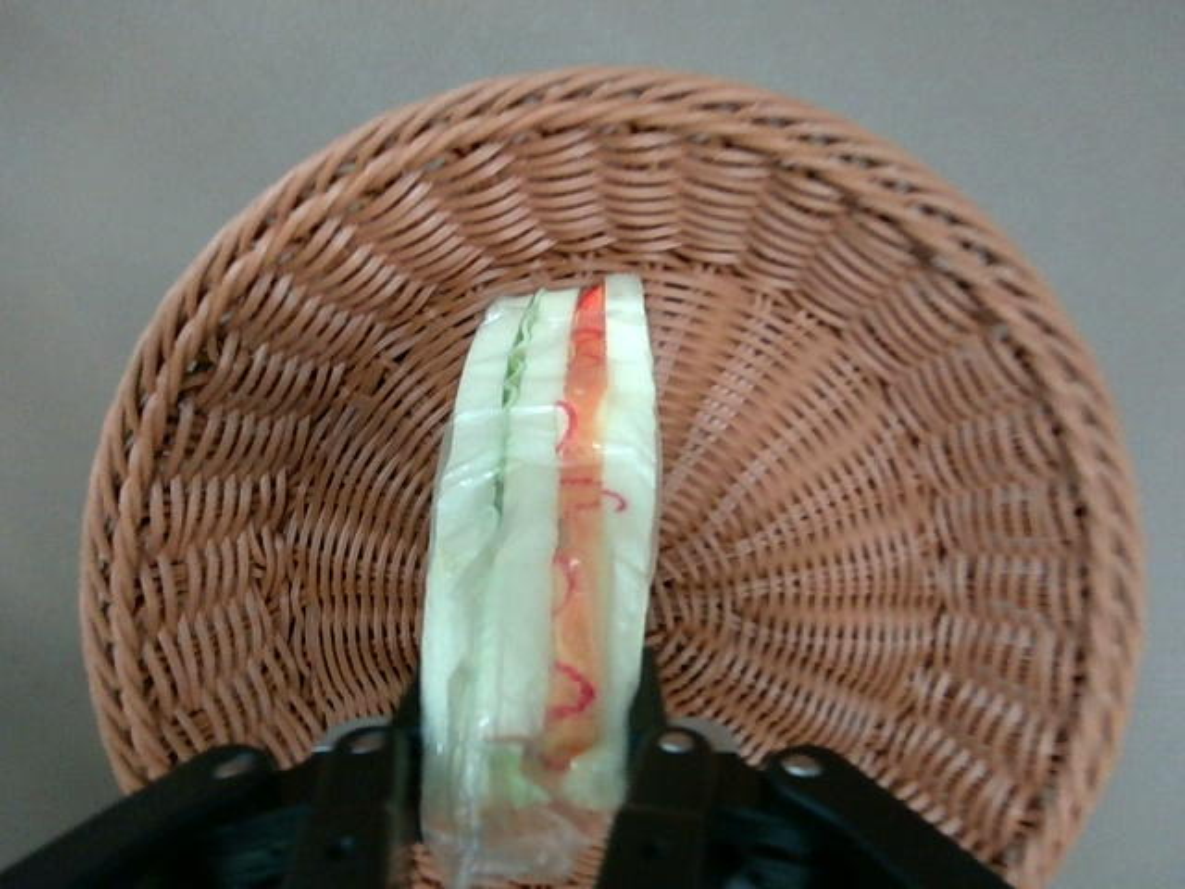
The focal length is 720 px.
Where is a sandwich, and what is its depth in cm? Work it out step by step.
Location: (548, 538)
Opposite edges: (426, 571), (649, 591)
Apparent size = √((649 − 426)² + (591 − 571)²) = 224 px
Physical size ≈ 4.5 cm
Distance from the camera = focal length × physical size / apparent size = 720 × 4.5 / 224 = 14.5 cm
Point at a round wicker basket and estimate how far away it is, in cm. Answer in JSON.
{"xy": [889, 463], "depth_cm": 23.2}
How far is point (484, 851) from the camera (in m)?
0.13
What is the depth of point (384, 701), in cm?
24.6
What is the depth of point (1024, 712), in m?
0.21
